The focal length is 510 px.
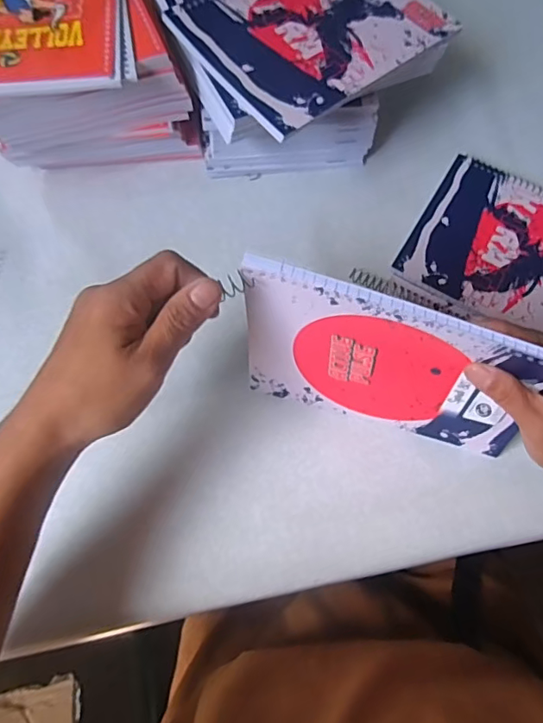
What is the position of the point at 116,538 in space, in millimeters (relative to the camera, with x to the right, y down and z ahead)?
(-108, 126, 379)

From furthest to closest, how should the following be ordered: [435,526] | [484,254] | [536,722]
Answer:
[484,254] > [435,526] > [536,722]

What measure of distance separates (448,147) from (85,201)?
346mm

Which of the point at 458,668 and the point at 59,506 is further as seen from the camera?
the point at 59,506

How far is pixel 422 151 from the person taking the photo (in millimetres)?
484

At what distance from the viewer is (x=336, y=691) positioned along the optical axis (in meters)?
0.29

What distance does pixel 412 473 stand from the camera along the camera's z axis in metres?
0.38

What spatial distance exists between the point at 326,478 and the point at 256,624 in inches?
5.94

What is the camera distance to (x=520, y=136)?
48.9cm

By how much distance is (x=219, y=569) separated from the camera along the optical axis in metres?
0.36

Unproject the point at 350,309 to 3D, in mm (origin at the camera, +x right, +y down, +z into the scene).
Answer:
(46, -29, 287)

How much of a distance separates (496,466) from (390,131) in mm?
333

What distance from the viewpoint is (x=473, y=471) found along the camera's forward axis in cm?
37.2

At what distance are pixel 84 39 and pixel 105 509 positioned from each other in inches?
13.58

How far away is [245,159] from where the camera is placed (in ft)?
1.56

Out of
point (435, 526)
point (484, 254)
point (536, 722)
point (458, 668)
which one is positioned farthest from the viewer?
point (484, 254)

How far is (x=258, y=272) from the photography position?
28.9 centimetres

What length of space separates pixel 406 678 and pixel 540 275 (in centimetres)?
32.4

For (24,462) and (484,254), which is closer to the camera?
(24,462)

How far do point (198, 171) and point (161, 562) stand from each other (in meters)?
0.34

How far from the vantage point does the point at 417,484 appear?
14.69 inches

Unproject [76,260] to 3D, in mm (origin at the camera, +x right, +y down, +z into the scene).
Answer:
(-165, -86, 464)

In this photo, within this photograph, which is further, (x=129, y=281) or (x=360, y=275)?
(x=360, y=275)
